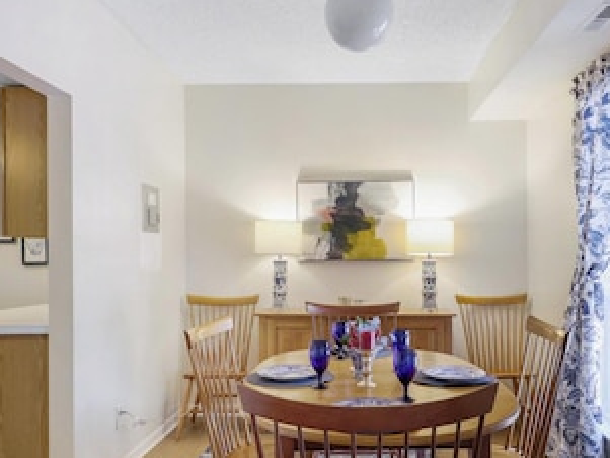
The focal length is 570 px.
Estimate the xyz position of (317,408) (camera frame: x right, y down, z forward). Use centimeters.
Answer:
(3, 39, 121)

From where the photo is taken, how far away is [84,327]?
297cm

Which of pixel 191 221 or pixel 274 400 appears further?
pixel 191 221

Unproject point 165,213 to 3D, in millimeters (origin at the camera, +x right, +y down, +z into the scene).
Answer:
(-974, -96, 4202)

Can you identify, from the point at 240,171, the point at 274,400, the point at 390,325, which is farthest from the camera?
the point at 240,171

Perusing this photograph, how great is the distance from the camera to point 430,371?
216 centimetres

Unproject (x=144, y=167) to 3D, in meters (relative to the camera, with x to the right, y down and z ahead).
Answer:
(-1.01, -0.39, 3.84)

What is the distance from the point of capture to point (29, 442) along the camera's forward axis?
2945mm

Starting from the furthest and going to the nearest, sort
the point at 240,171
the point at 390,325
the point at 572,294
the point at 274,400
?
the point at 240,171 → the point at 390,325 → the point at 572,294 → the point at 274,400

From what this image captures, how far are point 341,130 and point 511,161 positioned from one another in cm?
133

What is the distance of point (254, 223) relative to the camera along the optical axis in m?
4.51

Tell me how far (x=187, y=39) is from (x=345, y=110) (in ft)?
4.36

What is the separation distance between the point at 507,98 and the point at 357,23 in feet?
5.87

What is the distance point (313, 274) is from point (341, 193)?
663 mm

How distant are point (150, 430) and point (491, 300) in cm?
252

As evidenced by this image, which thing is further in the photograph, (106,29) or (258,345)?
(258,345)

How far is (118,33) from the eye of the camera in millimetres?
3456

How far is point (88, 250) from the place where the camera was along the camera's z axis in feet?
10.0

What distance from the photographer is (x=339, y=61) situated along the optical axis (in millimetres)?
4001

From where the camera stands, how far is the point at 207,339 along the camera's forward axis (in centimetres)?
261

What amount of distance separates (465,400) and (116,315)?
2.56 metres

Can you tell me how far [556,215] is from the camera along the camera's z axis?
3.73 metres
